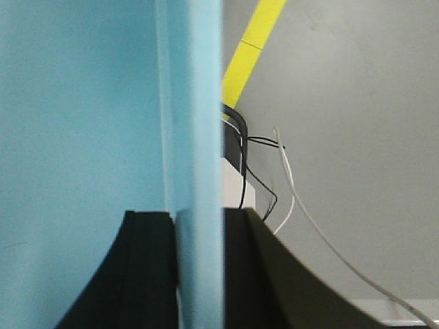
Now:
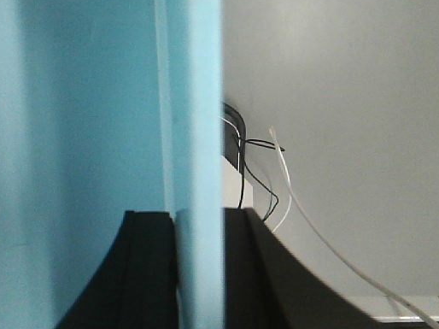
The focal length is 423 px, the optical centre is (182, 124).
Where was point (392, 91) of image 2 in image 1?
[398, 92]
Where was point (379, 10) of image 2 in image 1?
[386, 10]
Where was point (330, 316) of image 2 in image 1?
on the gripper
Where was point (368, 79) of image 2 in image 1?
[374, 79]
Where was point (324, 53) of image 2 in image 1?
[330, 52]
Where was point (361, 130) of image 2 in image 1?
[366, 131]
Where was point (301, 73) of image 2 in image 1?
[306, 73]
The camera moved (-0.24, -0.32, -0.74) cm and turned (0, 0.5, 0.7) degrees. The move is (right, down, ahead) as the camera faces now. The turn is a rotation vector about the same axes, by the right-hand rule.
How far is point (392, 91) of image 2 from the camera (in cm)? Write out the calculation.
Same point in image 1: (398, 92)
Lens distortion: small
Without the rotation = (398, 92) rotated by (0, -0.5, -0.7) degrees = (393, 90)
Parallax in x = 393 - 392 = 1 px, too small to triangulate
Depth ≈ 100.7 cm
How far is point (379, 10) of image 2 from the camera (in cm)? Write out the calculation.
Same point in image 1: (386, 10)
Lens distortion: small
Without the rotation = (386, 10) rotated by (0, -0.5, -0.7) degrees = (380, 8)
Parallax in y = 8 - 10 = -2 px, too small to triangulate
Depth ≈ 100.4 cm
